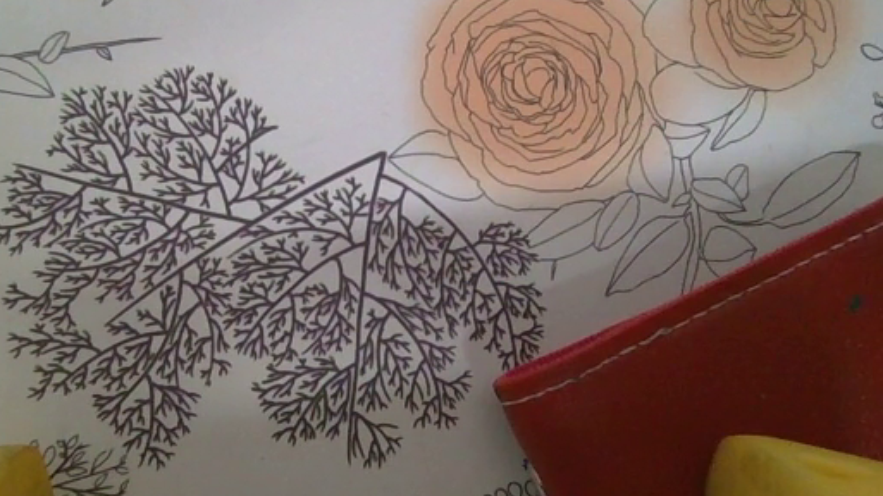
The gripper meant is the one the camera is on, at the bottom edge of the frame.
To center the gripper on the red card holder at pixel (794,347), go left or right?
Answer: right
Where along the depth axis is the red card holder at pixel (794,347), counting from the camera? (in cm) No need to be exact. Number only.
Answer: 9
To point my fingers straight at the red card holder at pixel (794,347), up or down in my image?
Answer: up
